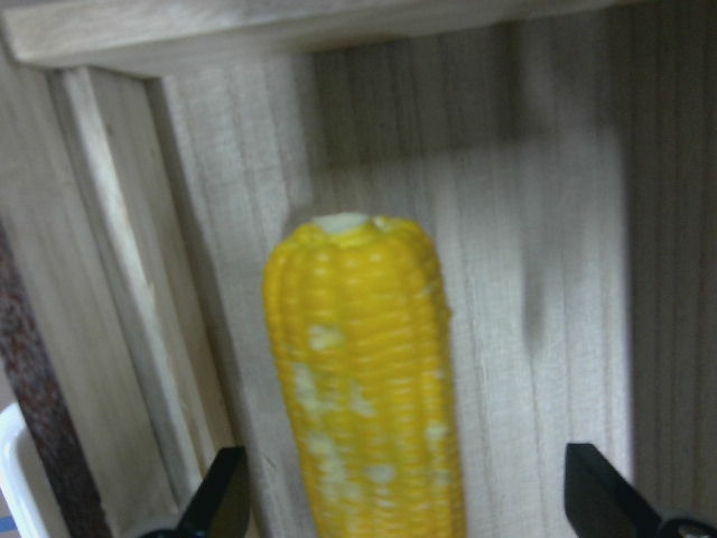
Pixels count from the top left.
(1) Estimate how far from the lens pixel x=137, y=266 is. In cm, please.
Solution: Looks like 11.9 cm.
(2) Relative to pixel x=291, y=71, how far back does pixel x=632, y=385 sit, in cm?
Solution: I'd say 3.6 cm.
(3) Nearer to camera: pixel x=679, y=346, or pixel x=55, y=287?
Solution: Pixel x=55, y=287, by the look of it.
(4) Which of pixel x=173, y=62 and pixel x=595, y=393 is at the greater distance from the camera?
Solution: The more distant is pixel x=595, y=393.
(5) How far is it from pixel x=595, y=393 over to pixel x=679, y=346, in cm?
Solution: About 3.3 cm, straight-line.
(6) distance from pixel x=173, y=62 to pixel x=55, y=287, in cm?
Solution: It's about 6.0 cm.
